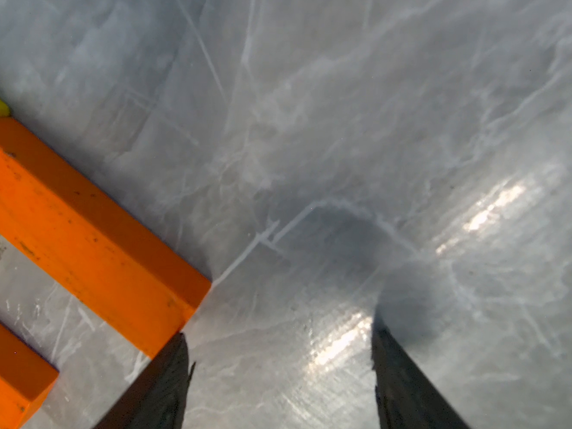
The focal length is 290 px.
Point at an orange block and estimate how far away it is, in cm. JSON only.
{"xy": [35, 199], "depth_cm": 9.2}
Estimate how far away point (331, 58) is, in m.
0.078
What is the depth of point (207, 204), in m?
0.097
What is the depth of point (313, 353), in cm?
10.3
